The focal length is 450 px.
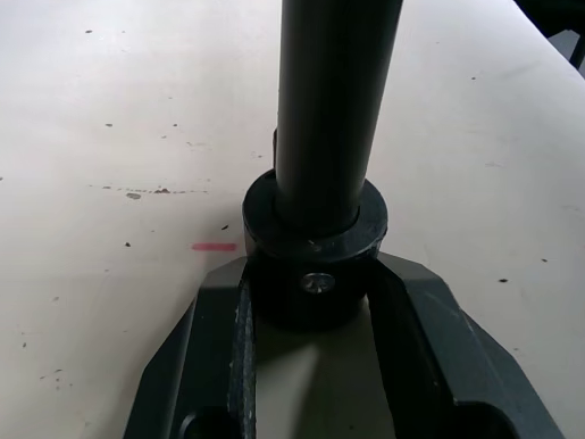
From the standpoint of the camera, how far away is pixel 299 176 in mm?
75

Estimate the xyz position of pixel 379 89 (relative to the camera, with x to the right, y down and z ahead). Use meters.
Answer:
(0.013, -0.019, 0.066)

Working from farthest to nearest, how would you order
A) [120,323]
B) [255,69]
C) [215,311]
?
[255,69], [120,323], [215,311]

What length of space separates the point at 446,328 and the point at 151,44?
0.607ft

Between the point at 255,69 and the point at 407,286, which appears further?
the point at 255,69

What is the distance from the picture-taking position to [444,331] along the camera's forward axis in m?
0.07

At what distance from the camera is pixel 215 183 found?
132 millimetres

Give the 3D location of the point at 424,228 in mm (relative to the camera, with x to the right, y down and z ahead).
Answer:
(36, 2, 123)

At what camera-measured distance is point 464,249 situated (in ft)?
0.39

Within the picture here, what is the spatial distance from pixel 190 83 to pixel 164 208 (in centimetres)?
7.3

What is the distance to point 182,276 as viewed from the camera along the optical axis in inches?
4.23

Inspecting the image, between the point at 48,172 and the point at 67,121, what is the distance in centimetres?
2.8

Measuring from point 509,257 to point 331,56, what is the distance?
0.270 feet

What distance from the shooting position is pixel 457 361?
0.06 m

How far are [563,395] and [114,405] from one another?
0.297ft

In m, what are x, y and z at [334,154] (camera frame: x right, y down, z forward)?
(0.006, -0.010, 0.071)

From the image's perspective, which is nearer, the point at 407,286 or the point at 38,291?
the point at 407,286

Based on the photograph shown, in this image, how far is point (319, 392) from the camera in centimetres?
9.0

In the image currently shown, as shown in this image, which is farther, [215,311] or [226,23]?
[226,23]

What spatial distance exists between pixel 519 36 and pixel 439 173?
11.7 centimetres

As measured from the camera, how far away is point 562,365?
97 mm

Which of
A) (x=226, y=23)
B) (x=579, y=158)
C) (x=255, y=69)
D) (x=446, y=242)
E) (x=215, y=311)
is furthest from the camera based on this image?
(x=226, y=23)

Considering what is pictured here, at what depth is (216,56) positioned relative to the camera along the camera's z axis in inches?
7.57
